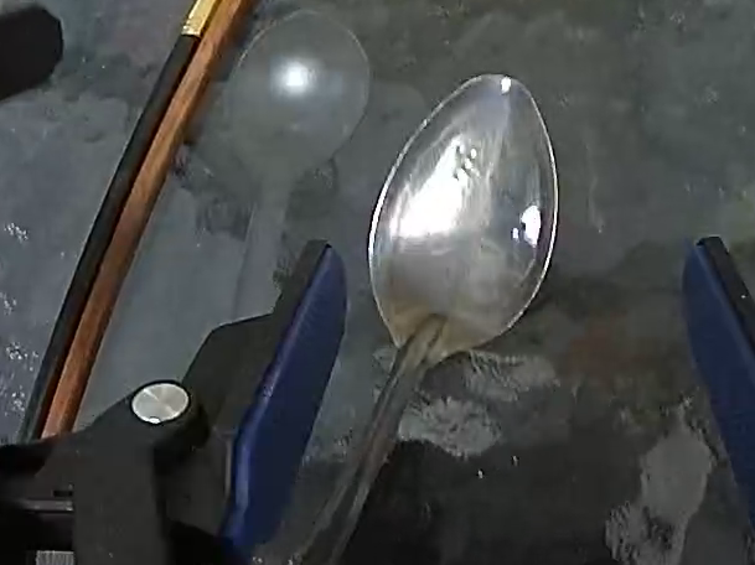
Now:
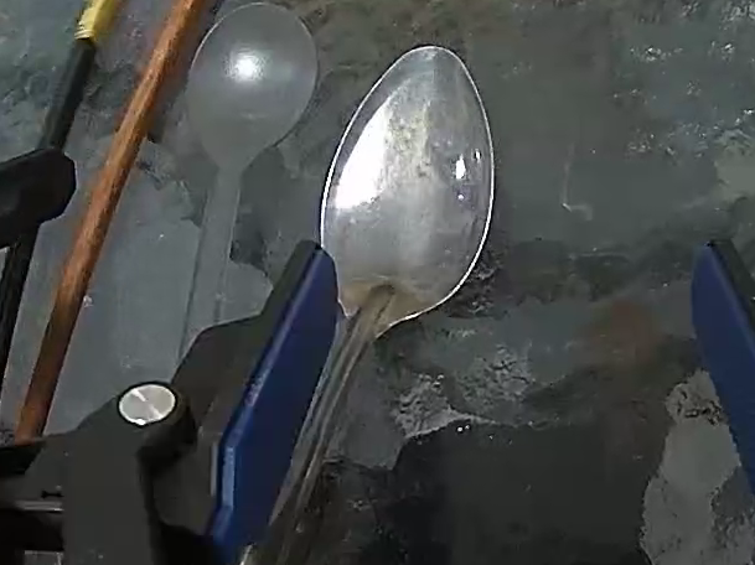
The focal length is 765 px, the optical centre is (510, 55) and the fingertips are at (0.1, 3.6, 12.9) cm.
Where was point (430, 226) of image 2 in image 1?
[487, 257]
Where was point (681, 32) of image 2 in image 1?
[732, 72]
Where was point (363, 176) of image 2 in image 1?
[419, 202]
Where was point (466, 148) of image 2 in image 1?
[527, 181]
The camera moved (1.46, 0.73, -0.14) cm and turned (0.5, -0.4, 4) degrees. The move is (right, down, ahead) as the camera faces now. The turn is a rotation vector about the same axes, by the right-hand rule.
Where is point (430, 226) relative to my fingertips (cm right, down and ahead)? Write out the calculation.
Match in image 1: (487, 257)
Lens distortion: small
Corrected for the turn = (487, 257) rotated by (-0.5, 0.4, -4) degrees = (507, 265)
Disparity in x = 507 − 430 = 77 px
Pixels from centre = 507 − 510 = -3 px
Depth = (focal length × move right − pixels from centre × move ahead) / disparity = (765 × 1.46 − (-3) × (-0.14)) / 77 = (1116.9 − 0.42) / 77 = 1116.48 / 77 = 14.5 cm
Right of the camera = (x − centre x) × depth / focal length = (430 − 510) × 14.5 / 765 = -1.5 cm
Down from the camera = (y − centre y) × depth / focal length = (226 − 55) × 14.5 / 765 = 3.2 cm
Offset = (right, down, depth) − fingertips = (-1.5, 3.2, 14.5) − (0.1, 3.6, 12.9) = (-1.6, -0.4, 1.6) cm
Would the fingertips close on that exact spot? no
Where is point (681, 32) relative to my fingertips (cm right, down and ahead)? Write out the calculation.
Match in image 1: (732, 72)
Lens distortion: too large to triangulate
Depth by eye ≈ 18.3 cm
Right of the camera = (x − centre x) × depth / focal length = (681 − 510) × 18.3 / 765 = 4.1 cm
Down from the camera = (y − centre y) × depth / focal length = (32 − 55) × 18.3 / 765 = -0.6 cm
Offset = (right, down, depth) − fingertips = (4.1, -0.6, 18.3) − (0.1, 3.6, 12.9) = (4.0, -4.2, 5.4) cm
Would the fingertips close on that exact spot? no
